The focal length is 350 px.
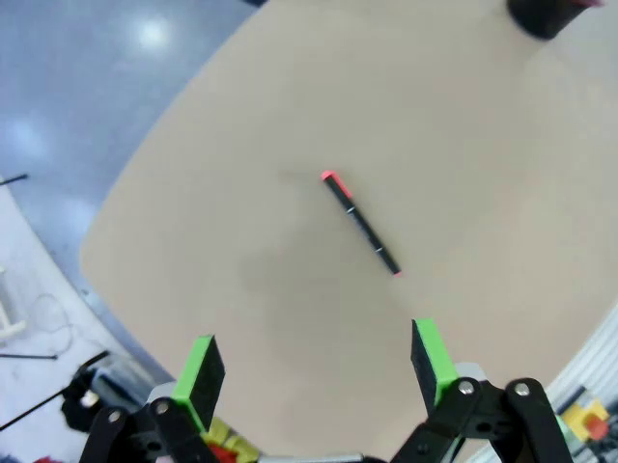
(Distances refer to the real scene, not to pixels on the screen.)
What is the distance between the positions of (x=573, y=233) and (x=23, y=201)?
231.7cm

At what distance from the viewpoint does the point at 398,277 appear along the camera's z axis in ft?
1.234

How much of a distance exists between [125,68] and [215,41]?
0.484 metres

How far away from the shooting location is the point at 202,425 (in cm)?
10.7

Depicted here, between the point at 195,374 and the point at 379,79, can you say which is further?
the point at 379,79

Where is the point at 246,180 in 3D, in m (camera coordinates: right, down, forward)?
(-0.072, -0.065, 0.387)

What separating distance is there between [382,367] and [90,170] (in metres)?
1.636

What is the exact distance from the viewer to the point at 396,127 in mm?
361

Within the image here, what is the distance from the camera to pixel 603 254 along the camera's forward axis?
13.32 inches

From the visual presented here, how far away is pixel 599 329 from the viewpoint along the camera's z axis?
0.468m

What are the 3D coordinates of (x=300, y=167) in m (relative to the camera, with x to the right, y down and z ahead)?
(-0.011, -0.078, 0.378)

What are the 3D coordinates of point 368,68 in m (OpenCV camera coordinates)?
(0.064, -0.191, 0.358)

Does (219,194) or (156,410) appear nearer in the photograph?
(156,410)

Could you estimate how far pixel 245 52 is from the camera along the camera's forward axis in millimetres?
372

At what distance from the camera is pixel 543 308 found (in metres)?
0.356

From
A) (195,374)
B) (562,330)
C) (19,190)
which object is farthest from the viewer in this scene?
(19,190)

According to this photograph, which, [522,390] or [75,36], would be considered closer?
[522,390]

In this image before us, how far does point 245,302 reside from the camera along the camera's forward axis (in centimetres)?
40.1

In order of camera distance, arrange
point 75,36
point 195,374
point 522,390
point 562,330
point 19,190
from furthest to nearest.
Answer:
point 19,190, point 75,36, point 562,330, point 195,374, point 522,390

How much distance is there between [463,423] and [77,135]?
6.258 feet

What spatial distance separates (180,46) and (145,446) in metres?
1.630

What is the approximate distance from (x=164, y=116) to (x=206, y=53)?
45.37 inches

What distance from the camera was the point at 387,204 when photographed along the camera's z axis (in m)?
0.370
